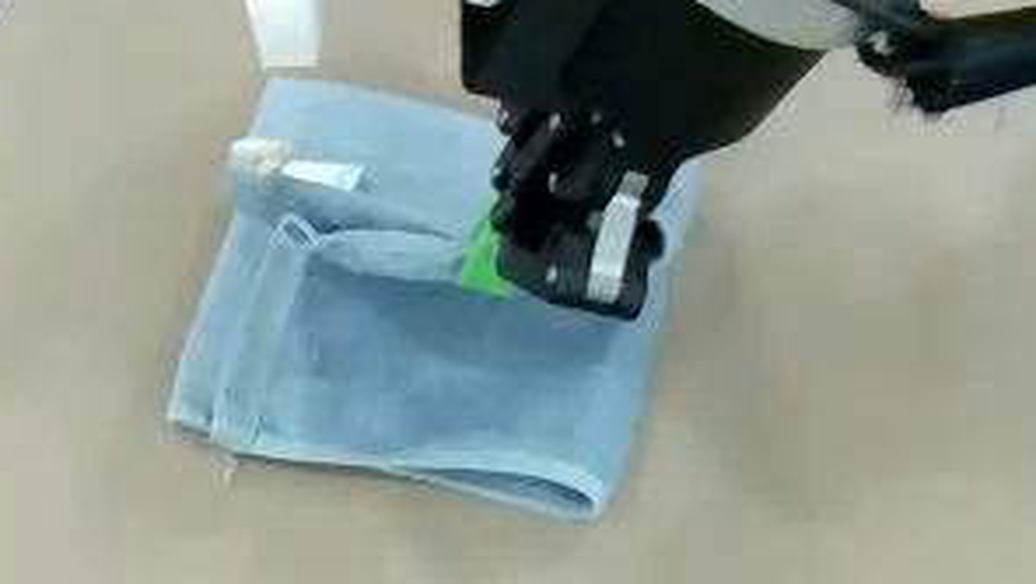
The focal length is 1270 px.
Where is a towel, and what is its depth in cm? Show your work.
Location: (341, 344)
Opposite edges: (221, 251), (649, 356)
Apparent span = sqrt((649 - 221)**2 + (356 - 251)**2) = 441 px
Physical span ~ 18.0 cm
Distance = focal length * physical span / apparent span = 1270 * 18.0 / 441 = 51.8 cm
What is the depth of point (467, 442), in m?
0.479
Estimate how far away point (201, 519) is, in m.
0.471
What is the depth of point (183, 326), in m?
0.510
